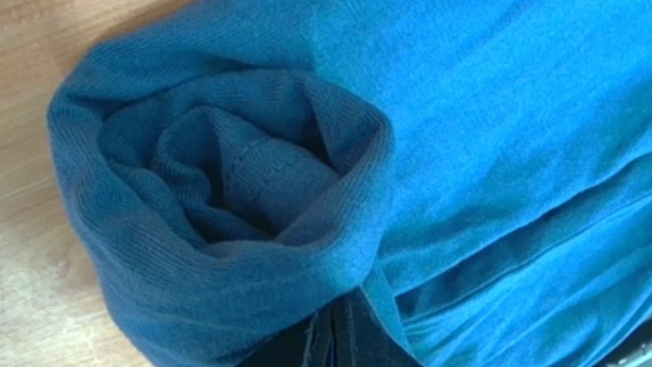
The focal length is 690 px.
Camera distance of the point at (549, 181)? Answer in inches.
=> 7 in
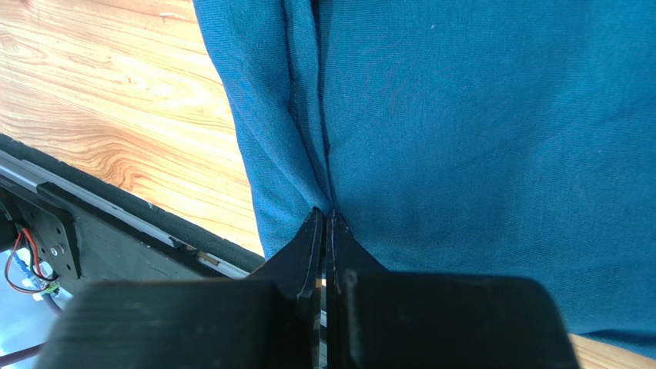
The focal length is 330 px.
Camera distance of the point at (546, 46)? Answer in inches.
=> 4 in
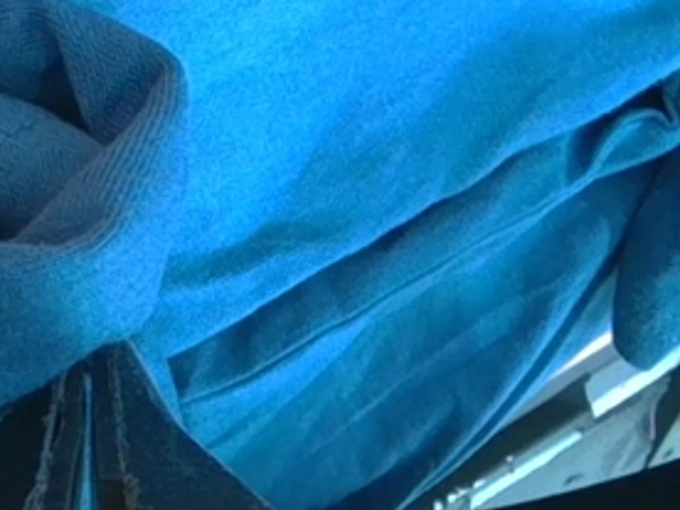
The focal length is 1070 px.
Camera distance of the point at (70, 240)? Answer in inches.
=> 5 in
